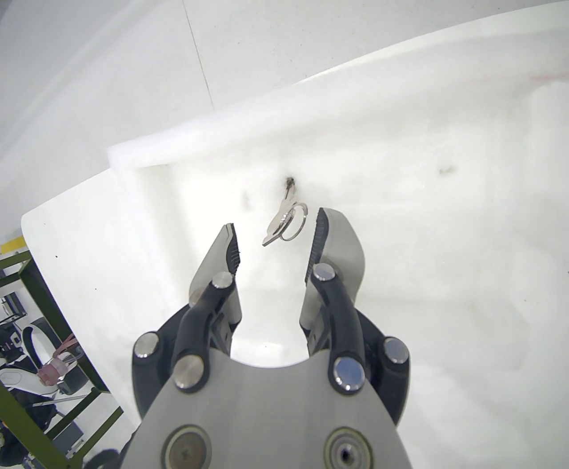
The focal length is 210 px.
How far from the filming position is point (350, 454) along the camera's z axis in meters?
0.04

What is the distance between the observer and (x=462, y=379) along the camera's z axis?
162 mm

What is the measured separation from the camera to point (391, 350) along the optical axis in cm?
6.7

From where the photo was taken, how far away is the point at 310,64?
62.0 cm

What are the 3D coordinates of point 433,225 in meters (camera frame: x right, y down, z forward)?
(0.095, -0.002, 0.125)

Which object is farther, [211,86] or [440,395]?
[211,86]

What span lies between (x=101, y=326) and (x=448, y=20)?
104.5cm

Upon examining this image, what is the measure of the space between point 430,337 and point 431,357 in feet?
0.07

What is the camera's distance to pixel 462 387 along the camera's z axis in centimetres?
16.5

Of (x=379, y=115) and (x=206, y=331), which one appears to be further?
(x=379, y=115)

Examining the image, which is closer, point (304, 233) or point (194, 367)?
point (194, 367)

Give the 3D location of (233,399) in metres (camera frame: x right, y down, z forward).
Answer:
(-0.011, 0.044, 0.052)

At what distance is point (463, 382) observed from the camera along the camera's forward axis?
0.16m

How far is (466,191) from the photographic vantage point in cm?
11.3

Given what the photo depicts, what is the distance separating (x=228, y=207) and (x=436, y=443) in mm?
316

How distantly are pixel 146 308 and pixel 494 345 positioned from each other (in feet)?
1.21

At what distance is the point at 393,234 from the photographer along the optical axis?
0.439 feet
